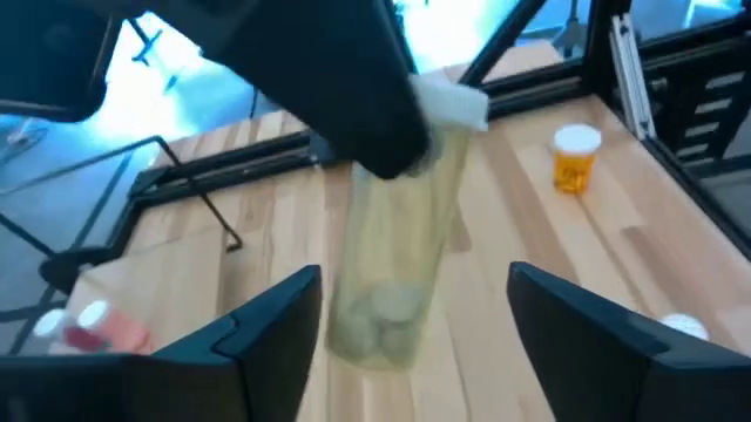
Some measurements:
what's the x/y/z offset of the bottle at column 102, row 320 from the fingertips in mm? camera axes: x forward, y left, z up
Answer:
(232, 262, -77)
